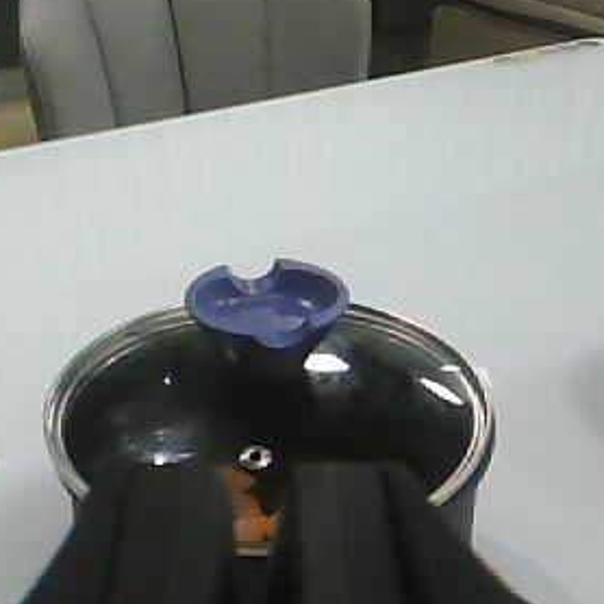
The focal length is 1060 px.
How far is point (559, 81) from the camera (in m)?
1.05
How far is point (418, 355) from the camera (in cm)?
45.1
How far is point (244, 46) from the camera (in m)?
1.47
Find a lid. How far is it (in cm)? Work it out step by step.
Position in the image: (159, 396)
Endpoints: (46, 431), (492, 425)
Apparent size = sqrt((492 - 46)**2 + (431 - 425)**2) = 446 px
True size ~ 16.9 cm
Distance from the camera = focal length * true size / apparent size = 1060 * 16.9 / 446 = 40.2 cm
